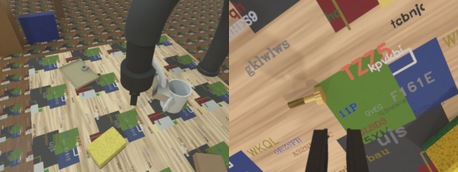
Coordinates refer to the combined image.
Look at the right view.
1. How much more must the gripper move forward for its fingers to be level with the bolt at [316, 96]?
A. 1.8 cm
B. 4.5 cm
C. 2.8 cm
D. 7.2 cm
B
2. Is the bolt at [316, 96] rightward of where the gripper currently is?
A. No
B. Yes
A
